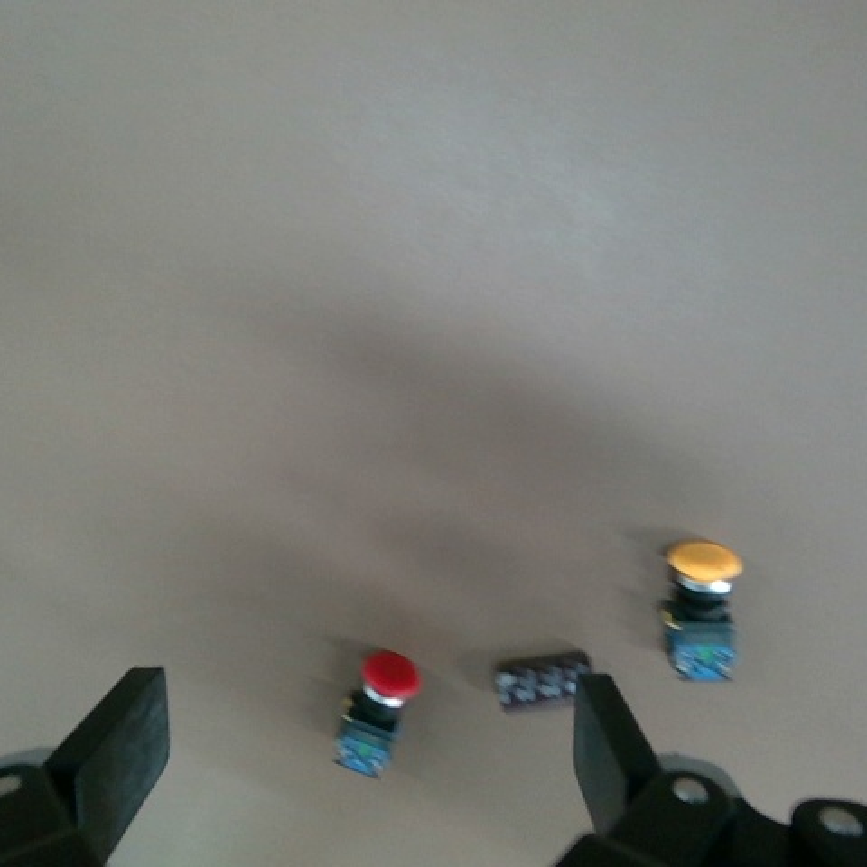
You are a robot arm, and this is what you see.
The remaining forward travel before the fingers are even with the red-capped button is 28.2 cm.
